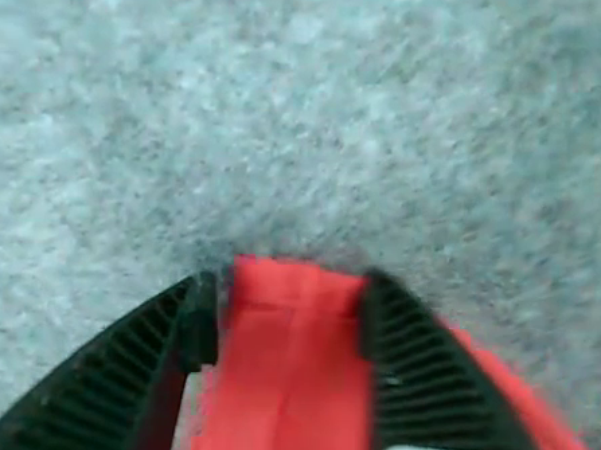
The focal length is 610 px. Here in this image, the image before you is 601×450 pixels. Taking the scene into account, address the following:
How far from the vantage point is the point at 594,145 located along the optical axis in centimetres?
11.9

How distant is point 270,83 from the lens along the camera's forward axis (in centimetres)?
10.6

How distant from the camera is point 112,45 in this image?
0.329 ft

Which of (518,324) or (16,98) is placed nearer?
(16,98)

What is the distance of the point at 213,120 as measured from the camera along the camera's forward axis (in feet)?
0.354

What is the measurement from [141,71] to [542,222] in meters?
0.081

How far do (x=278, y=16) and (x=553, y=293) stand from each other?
80 mm

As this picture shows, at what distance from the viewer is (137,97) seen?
0.343ft

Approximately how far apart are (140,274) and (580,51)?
9.0 centimetres

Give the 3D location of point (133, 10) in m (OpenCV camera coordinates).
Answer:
(-0.028, -0.036, 0.098)

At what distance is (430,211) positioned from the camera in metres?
0.121

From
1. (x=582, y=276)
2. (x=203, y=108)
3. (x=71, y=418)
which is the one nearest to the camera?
(x=71, y=418)

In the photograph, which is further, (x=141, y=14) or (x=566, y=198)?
(x=566, y=198)

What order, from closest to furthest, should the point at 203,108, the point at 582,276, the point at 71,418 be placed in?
the point at 71,418 → the point at 203,108 → the point at 582,276

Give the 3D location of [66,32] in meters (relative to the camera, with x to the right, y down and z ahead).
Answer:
(-0.039, -0.032, 0.098)

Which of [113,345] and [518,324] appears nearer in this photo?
[113,345]

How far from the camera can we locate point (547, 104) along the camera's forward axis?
0.114 m

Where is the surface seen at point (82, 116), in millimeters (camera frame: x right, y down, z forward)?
(-39, -19, 105)

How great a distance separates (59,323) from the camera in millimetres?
122

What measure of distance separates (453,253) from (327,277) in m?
0.026

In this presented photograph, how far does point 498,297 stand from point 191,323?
64 millimetres

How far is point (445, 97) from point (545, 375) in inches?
2.70

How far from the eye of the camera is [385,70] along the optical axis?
0.108m
